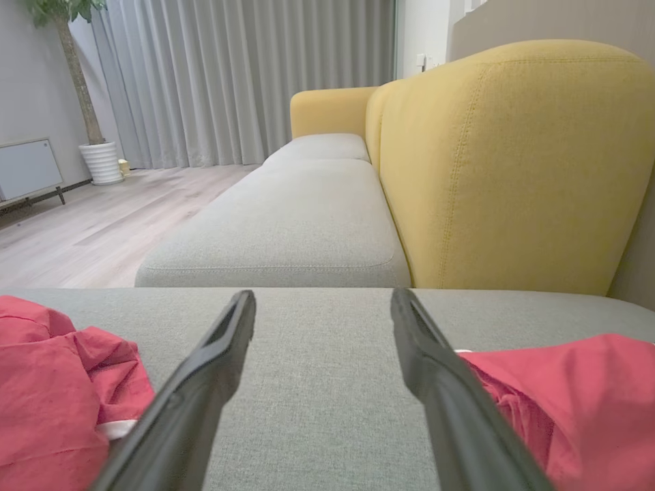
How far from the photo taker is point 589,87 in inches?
17.90

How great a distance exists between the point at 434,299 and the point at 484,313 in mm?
63

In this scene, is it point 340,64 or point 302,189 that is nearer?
point 302,189

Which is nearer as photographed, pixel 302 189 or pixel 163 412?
pixel 163 412

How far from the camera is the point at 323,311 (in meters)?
0.412

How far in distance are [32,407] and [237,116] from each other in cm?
389.3

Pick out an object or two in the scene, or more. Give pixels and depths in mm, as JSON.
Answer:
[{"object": "garment", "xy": [17, 369], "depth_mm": 222}, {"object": "jersey", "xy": [598, 402], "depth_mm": 205}]

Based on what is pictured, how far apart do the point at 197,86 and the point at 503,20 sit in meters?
3.320

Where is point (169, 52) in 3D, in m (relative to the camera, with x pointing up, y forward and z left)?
(1.970, 3.506, 1.616)

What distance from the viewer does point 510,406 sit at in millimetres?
209

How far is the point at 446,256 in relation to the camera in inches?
22.64

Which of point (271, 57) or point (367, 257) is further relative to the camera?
point (271, 57)

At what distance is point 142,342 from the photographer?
35.9 centimetres

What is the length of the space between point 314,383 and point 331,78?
3725mm

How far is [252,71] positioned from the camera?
354.8 cm

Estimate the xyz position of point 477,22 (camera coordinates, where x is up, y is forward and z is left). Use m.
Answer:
(0.821, 1.292, -0.553)

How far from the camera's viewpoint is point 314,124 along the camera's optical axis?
112.04 inches

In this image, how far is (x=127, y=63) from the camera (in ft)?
11.646
